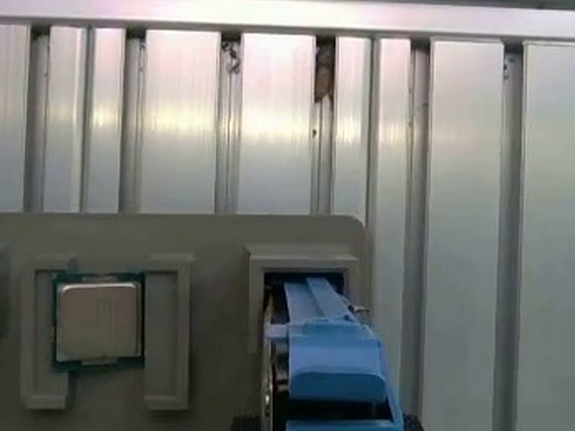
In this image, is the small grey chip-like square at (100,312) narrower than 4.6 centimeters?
Yes.

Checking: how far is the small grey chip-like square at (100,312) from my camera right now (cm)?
25.5 centimeters.

